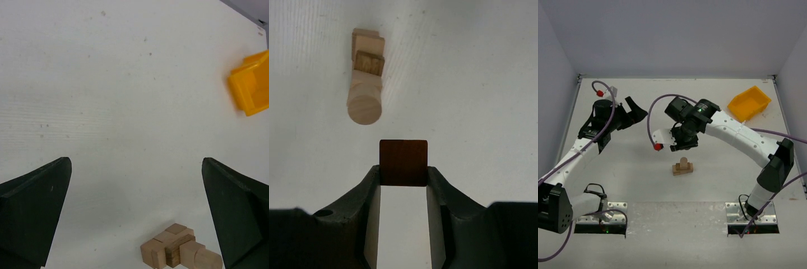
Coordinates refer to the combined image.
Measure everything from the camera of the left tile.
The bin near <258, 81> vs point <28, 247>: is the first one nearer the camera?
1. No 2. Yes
1. No
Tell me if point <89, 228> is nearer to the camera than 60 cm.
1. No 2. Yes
2. Yes
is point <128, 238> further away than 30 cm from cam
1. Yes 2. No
1. Yes
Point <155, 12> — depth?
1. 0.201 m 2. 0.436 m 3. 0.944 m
2. 0.436 m
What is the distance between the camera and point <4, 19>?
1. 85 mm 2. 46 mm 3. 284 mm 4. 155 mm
3. 284 mm
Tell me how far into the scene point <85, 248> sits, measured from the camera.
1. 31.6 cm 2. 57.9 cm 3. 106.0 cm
1. 31.6 cm
